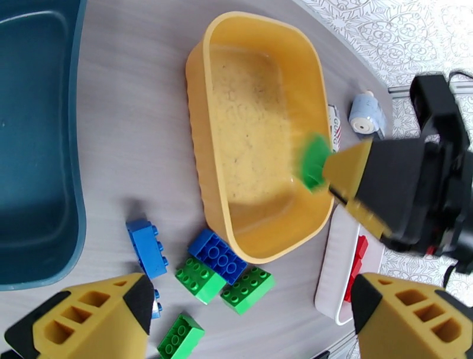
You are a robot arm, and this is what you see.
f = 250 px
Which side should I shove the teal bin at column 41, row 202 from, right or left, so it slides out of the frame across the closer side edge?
right
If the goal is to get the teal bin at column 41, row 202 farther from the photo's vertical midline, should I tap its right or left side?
right
